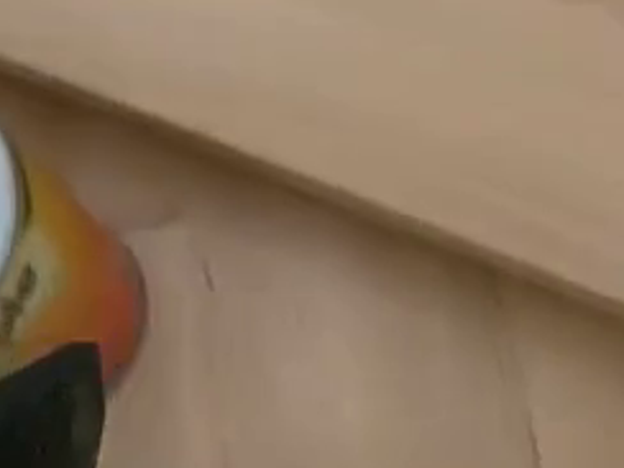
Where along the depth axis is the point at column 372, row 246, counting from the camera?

Estimated at 25.0 centimeters.

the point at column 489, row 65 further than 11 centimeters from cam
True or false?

True.

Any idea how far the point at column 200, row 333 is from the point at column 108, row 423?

Approximately 3.7 centimeters.

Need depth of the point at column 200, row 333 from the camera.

Roughly 24.6 centimeters.

